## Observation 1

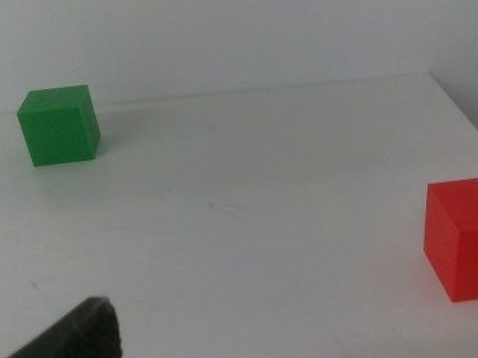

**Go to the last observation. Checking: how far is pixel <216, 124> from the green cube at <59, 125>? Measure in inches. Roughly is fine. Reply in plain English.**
The distance is about 6 inches.

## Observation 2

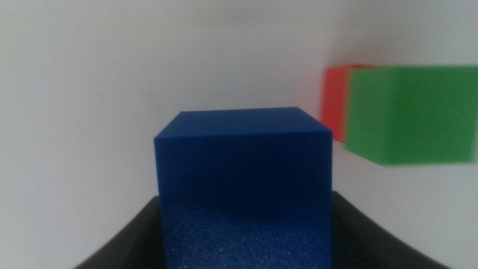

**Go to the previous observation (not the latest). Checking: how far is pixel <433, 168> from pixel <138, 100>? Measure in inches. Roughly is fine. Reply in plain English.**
I'd say 12 inches.

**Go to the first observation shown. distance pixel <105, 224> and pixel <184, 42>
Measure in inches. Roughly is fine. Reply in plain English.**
They're about 9 inches apart.

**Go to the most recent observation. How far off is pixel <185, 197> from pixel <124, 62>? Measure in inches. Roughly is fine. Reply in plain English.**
About 7 inches.

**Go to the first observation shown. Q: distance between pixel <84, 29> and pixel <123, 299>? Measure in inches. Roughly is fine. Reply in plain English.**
Roughly 13 inches in a straight line.

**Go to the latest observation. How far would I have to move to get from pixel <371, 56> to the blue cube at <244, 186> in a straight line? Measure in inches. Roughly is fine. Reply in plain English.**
About 8 inches.

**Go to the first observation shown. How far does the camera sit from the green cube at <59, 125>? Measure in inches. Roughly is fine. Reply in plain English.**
Around 20 inches.

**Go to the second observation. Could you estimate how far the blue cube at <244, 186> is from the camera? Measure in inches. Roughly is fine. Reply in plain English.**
Approximately 4 inches.

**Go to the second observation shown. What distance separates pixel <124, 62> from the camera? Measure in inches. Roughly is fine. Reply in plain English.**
Estimated at 9 inches.

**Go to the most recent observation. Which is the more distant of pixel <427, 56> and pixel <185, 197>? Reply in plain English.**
Pixel <427, 56>.

